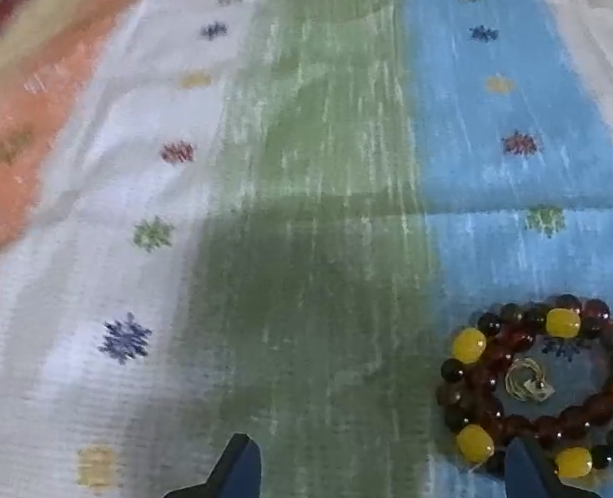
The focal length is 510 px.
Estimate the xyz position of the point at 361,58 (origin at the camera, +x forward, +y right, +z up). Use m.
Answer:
(0.311, 0.032, 0.122)

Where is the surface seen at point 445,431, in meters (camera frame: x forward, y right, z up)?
(0.175, 0.051, -0.067)

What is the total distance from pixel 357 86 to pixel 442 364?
0.583ft

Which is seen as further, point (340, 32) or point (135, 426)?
point (340, 32)

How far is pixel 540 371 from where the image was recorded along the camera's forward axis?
18.6cm

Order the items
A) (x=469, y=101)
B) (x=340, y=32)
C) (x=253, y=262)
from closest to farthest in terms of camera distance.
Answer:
(x=253, y=262) < (x=469, y=101) < (x=340, y=32)

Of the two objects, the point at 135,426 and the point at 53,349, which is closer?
the point at 135,426

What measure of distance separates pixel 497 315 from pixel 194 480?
5.35 inches

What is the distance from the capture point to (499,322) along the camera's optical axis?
0.627ft

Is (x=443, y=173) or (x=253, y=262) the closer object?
(x=253, y=262)

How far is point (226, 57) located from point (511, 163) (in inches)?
7.64

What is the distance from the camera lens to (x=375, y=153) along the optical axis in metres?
0.261

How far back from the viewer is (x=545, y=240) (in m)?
0.218

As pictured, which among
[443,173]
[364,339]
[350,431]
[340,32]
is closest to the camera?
[350,431]

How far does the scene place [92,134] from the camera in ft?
0.966

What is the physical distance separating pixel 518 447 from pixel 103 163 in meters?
0.260

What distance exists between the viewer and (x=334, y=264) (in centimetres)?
22.4

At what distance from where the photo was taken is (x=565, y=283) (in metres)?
0.205

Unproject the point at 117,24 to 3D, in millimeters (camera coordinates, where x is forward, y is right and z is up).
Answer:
(376, -160, 187)

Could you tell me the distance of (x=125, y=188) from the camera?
26.4 centimetres

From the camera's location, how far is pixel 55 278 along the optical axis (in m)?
0.231

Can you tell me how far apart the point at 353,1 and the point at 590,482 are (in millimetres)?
349

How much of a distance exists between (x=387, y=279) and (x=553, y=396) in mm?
85
